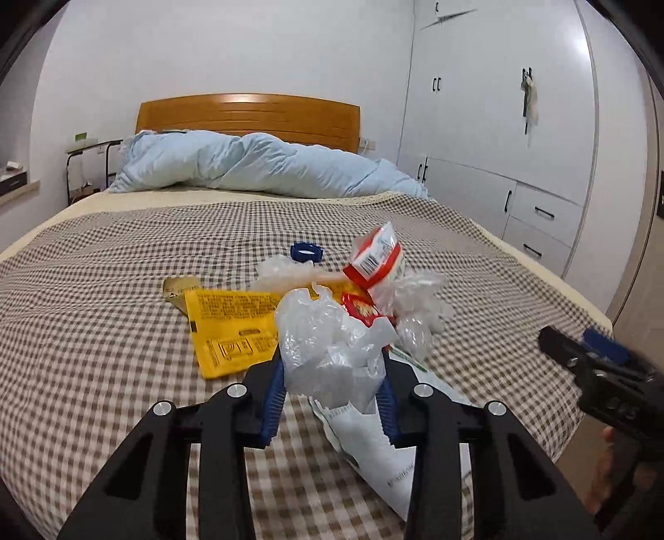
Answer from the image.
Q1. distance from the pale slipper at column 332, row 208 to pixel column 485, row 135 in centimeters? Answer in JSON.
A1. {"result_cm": null}

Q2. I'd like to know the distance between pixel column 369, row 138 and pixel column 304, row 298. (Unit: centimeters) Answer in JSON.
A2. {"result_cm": 222.1}

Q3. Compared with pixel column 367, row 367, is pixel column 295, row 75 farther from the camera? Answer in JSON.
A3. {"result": true}

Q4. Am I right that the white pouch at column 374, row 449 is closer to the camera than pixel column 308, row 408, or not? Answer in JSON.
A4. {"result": true}

